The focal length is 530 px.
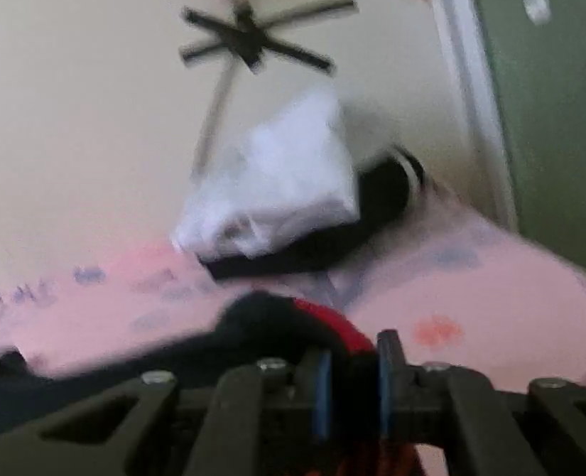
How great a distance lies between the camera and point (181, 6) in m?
0.59

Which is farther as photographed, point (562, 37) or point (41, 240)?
point (41, 240)

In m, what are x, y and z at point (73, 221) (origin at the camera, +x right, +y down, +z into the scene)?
(-0.294, -0.020, 0.660)

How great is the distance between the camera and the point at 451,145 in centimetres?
65.4

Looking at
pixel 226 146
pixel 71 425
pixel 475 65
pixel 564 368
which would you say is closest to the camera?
pixel 71 425

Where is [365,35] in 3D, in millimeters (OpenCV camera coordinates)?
(85, -251, 613)

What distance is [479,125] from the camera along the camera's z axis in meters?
0.58

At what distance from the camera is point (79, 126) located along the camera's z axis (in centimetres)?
62.7

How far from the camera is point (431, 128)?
0.65 meters

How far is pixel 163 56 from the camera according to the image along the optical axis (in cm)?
60.9

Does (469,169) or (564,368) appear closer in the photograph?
(564,368)

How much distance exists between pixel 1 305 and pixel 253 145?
1.490 feet

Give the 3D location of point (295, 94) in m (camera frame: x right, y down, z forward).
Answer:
(0.000, -0.176, 0.630)

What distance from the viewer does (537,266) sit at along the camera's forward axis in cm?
35.0

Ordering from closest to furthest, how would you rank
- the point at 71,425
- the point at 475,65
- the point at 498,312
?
the point at 71,425 → the point at 498,312 → the point at 475,65

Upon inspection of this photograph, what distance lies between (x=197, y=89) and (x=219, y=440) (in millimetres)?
602

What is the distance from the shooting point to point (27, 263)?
26.46 inches

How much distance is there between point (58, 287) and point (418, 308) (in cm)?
51.7

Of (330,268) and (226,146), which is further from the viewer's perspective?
(226,146)

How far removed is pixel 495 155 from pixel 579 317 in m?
0.33

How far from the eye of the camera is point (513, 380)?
238 mm

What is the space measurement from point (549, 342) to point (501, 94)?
0.34 m

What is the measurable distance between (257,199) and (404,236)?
0.464ft
